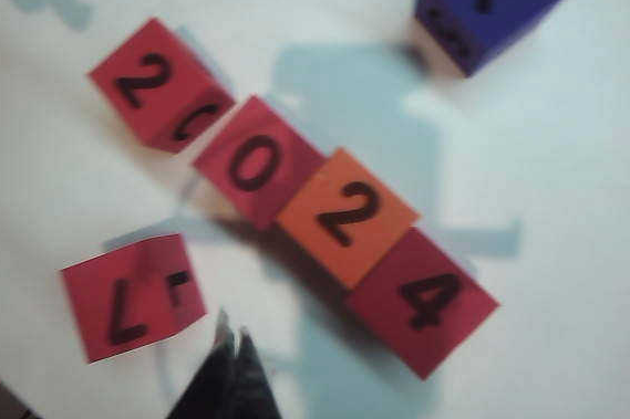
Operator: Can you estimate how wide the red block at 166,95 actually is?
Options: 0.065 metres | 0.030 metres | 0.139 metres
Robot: 0.065 metres
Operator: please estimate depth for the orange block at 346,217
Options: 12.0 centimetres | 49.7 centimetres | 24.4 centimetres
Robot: 24.4 centimetres
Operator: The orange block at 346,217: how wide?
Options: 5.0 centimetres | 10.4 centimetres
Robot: 5.0 centimetres
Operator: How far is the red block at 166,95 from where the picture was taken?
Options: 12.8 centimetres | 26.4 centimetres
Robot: 26.4 centimetres
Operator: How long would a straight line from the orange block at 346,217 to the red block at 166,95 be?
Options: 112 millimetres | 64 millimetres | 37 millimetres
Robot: 112 millimetres
